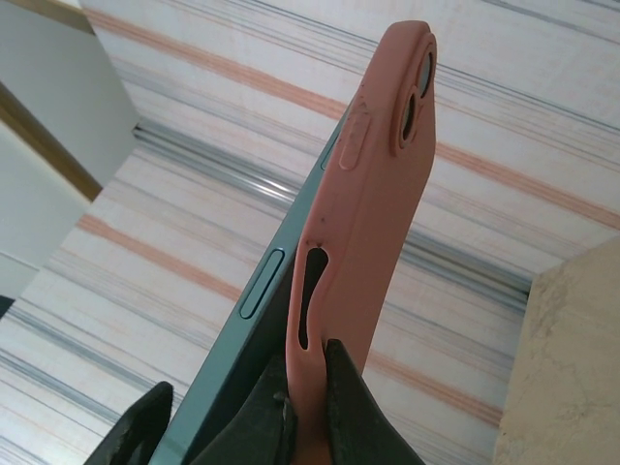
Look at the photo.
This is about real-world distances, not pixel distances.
Q1. need distance the point at (208,259) to the point at (216,84)
A1. 35.5 cm

Q2. Report the depth value at the point at (249,207).
A2. 86.7 cm

Q3. Along the viewing direction, how far away is the point at (216,84)?
A3. 67.5 cm

Q4. What's the depth of the point at (208,259) in this frame?
A4. 81.9 cm

Q5. How far away does the point at (139,226) sit from the point where this was shot?
A5. 84.3 cm

Q6. In this picture, how far from the camera is the point at (217,84)?
A6. 67.3 cm

Q7. What's the range from the camera to the point at (96,276)?
A7. 79.6 cm

Q8. Any idea how far the point at (76,322) is from the point at (249,207)?
A8. 42.1 cm

